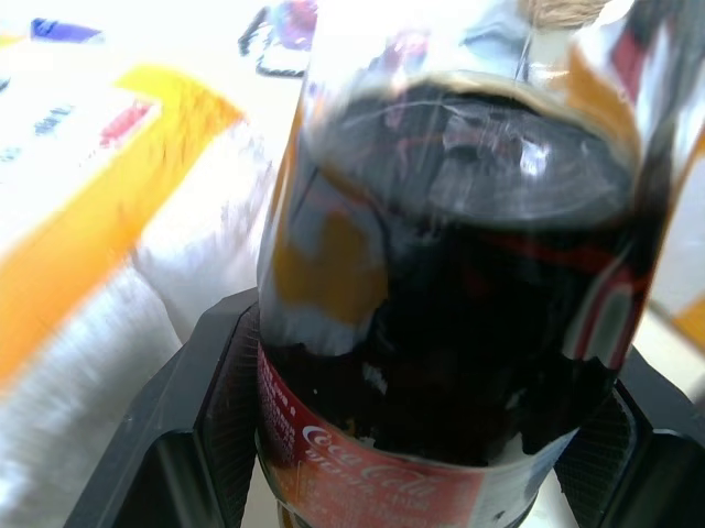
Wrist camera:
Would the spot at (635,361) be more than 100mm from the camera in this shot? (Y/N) N
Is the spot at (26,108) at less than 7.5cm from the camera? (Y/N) N
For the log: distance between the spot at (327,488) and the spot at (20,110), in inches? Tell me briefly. The spot at (327,488) and the spot at (20,110) sit about 4.9in from each other.
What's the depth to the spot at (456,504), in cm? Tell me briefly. Measured from the camera, the spot at (456,504) is 5.8cm away.
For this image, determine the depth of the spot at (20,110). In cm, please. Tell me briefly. The z-distance from the camera to the spot at (20,110) is 11.5cm.
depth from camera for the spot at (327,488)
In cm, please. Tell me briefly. The camera sees the spot at (327,488) at a depth of 6.1cm.
